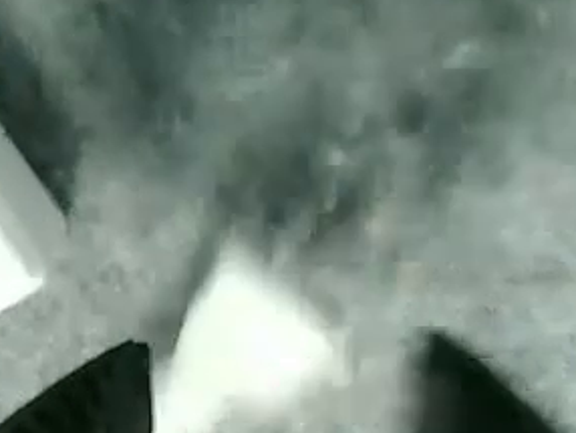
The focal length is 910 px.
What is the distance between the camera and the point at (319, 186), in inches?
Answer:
~5.6 inches.
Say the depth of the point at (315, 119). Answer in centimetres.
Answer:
~13.7 centimetres.
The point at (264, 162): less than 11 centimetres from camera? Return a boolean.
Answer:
False
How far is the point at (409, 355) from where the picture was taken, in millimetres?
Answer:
~158 millimetres.
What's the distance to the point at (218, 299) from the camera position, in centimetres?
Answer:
~15.0 centimetres.
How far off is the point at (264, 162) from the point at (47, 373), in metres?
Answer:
~0.053 metres.
